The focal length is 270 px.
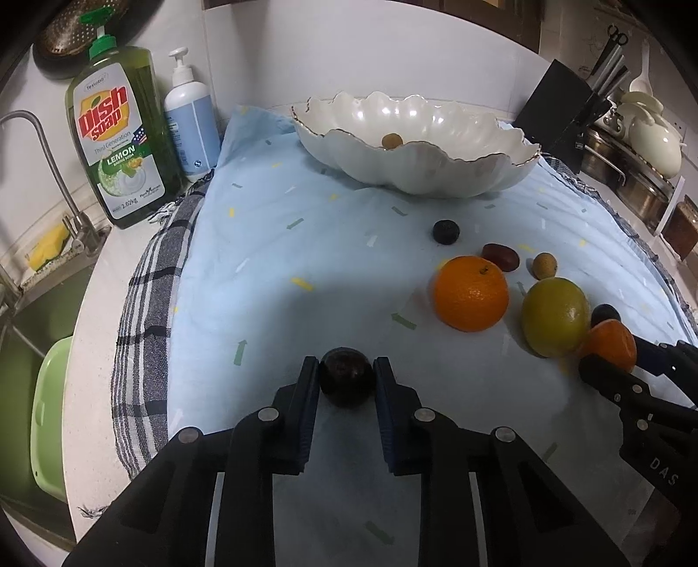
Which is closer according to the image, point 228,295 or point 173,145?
point 228,295

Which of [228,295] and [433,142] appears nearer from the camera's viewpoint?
[228,295]

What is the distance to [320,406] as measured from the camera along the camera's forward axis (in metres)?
0.120

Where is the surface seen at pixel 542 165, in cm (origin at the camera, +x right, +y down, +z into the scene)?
(34.4, -23.1, 33.5)

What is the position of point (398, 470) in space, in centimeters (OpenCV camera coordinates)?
(1.5, 4.8, 6.2)

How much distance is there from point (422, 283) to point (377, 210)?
0.083m

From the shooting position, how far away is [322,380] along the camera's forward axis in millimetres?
111

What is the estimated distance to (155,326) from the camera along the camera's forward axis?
147 millimetres

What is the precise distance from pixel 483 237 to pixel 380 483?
0.196 meters

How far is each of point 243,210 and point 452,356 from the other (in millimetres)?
208

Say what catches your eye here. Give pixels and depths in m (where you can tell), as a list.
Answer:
- green dish-soap bottle [115,139]
- small round dark plum [347,382]: 0.107 m
- white pump bottle [191,126]: 0.225 m
- dark checked towel [145,306]: 0.158 m

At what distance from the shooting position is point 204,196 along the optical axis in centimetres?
24.0

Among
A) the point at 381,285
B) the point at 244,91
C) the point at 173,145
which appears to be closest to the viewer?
the point at 381,285

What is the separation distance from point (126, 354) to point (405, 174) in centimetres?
24.2

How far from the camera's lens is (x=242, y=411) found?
11.6 cm

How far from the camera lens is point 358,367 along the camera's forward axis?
4.35 inches

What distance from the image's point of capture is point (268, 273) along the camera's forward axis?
17.3 cm

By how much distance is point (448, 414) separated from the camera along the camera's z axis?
116 mm
